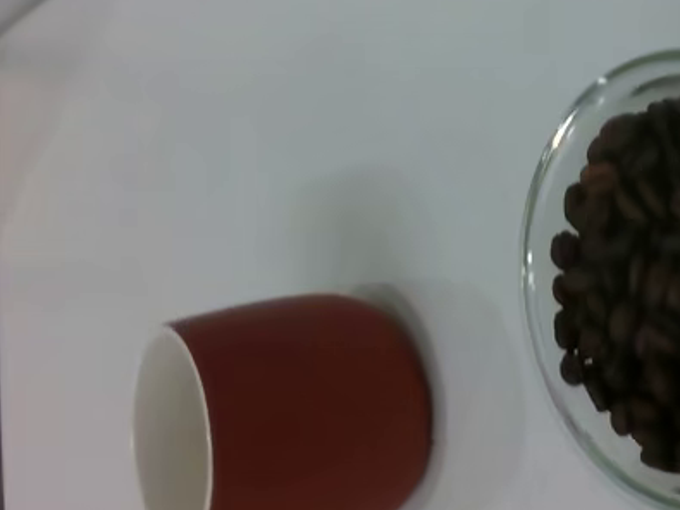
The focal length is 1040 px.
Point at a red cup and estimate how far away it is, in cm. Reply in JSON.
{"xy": [283, 424], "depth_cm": 35.1}
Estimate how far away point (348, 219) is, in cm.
43.8
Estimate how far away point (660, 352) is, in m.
0.21
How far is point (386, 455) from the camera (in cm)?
37.7
